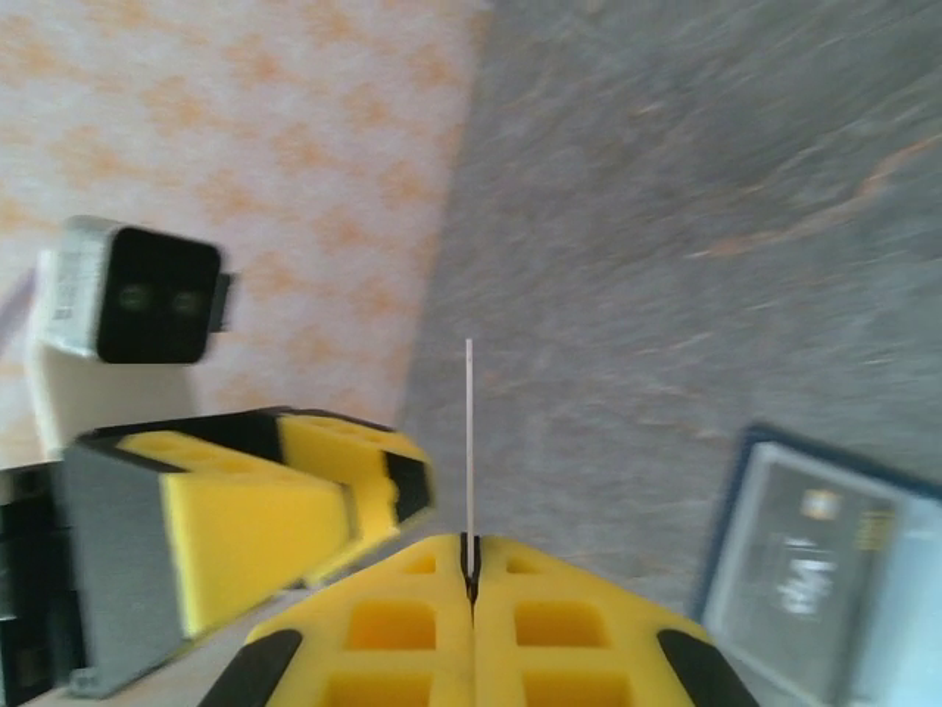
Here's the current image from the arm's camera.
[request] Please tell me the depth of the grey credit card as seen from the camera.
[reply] 24.0 centimeters
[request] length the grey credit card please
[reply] 8.9 centimeters
